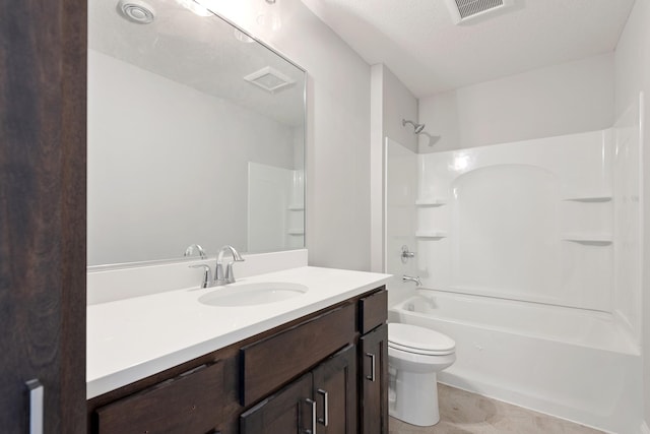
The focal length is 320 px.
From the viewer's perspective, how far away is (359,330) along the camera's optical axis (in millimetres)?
1258

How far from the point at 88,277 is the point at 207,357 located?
520 mm

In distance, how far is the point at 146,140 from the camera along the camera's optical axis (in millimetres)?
1112

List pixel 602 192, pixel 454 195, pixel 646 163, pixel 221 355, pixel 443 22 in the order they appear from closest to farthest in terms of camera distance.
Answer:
pixel 221 355
pixel 646 163
pixel 443 22
pixel 602 192
pixel 454 195

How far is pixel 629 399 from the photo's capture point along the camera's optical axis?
1.71 meters

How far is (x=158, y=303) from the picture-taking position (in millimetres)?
966

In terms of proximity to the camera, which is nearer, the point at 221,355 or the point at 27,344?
the point at 27,344

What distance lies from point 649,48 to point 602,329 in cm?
181

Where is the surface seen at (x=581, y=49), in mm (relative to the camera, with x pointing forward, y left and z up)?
(2334, -1900, 1241)

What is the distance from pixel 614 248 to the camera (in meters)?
2.31

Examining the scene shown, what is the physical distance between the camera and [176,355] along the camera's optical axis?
2.01ft

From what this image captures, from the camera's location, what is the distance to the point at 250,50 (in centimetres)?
150

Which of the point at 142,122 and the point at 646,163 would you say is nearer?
the point at 142,122

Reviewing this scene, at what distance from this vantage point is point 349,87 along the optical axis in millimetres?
2227

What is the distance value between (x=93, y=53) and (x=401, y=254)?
2.41 meters

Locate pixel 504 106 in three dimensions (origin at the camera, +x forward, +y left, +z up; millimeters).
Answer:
(2812, -1600, 988)

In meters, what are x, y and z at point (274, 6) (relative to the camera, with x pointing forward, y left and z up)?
(1.61, 0.26, 1.08)

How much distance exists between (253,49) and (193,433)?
59.9 inches

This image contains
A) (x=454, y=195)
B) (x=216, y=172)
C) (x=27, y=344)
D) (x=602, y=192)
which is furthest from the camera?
(x=454, y=195)

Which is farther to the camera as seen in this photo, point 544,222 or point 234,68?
point 544,222

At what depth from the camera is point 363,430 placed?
49.2 inches

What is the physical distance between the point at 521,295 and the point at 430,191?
1.20m

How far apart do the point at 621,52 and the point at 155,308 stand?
10.3ft
